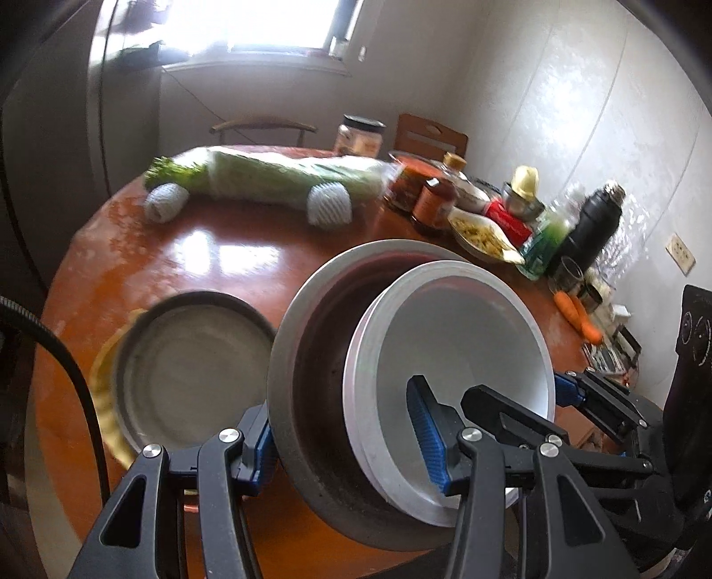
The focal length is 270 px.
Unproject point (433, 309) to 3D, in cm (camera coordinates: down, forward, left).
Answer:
(-0.1, 12.2, -3.7)

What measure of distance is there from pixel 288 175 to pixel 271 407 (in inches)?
13.83

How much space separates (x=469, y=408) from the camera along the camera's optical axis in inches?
4.58

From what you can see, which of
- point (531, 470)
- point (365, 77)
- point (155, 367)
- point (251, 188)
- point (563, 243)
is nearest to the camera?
point (531, 470)

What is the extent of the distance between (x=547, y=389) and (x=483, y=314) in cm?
5.3

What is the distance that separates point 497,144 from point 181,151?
4.961 ft

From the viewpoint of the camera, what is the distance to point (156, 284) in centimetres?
24.7

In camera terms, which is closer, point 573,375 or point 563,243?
point 573,375

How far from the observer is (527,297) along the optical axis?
432 mm

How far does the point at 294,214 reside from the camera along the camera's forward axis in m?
0.40

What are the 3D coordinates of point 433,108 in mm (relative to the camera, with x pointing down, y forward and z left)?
(-1144, 1176, -451)

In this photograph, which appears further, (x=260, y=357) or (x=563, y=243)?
(x=563, y=243)

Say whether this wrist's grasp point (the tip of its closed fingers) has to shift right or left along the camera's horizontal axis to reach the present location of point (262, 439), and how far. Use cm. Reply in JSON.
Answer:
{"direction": "left", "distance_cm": 3.0}

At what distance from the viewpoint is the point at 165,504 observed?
0.158 ft

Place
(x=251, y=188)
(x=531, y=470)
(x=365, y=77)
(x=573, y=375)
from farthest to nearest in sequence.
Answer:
(x=365, y=77)
(x=251, y=188)
(x=573, y=375)
(x=531, y=470)

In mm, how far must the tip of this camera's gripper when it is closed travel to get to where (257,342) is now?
94

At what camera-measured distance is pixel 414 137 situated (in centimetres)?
113.8

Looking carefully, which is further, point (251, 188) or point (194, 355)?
point (251, 188)

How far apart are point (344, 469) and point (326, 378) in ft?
0.12

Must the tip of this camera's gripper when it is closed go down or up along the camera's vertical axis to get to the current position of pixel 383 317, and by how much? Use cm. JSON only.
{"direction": "up", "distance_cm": 3.3}

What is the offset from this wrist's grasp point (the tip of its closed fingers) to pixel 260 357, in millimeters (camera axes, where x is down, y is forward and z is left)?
(-1, 60, 68)

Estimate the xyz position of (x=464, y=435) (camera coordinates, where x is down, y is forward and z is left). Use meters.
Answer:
(0.040, 0.076, -0.035)

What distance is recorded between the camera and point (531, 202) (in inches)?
18.24

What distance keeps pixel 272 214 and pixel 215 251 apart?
12.0 cm

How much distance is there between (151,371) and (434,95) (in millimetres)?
1670

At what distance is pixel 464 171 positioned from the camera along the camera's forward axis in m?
1.23

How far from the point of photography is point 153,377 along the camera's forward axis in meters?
0.16
